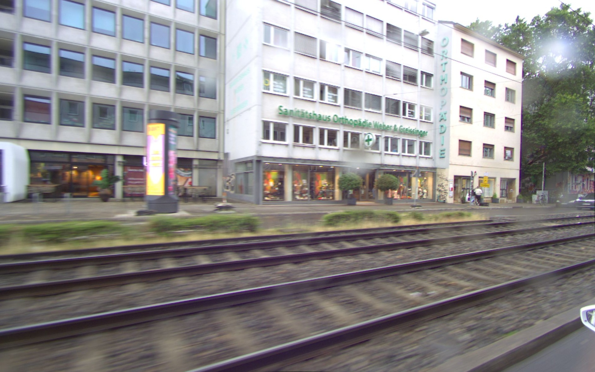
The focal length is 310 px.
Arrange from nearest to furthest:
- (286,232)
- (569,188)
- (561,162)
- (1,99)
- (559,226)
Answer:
(286,232) → (559,226) → (1,99) → (561,162) → (569,188)

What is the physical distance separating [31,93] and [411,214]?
81.1 ft

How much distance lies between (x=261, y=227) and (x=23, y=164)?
64.7ft

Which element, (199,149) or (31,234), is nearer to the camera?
(31,234)

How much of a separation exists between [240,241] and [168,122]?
9.27m

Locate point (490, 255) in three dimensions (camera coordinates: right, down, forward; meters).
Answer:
(4.36, 1.48, 7.00)

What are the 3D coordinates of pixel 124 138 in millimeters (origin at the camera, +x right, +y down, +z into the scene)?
(-13261, -3620, 23034)

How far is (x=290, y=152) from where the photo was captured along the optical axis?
875 inches

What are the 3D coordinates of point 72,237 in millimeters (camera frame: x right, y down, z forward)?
(-5039, 1055, 6760)

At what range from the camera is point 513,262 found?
665 centimetres

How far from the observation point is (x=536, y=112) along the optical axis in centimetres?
4133

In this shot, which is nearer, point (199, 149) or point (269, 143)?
point (269, 143)

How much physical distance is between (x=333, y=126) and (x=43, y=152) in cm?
2111

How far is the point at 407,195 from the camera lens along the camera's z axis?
94.9 ft

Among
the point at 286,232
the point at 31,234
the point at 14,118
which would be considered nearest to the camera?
the point at 31,234

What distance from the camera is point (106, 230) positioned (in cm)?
694

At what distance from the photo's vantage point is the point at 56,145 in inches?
827

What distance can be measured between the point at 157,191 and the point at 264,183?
834 centimetres

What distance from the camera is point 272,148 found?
21.6 m

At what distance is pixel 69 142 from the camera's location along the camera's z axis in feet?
70.2

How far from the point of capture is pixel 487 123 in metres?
33.3

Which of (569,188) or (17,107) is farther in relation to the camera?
(569,188)

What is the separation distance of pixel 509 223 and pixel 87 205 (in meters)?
20.7
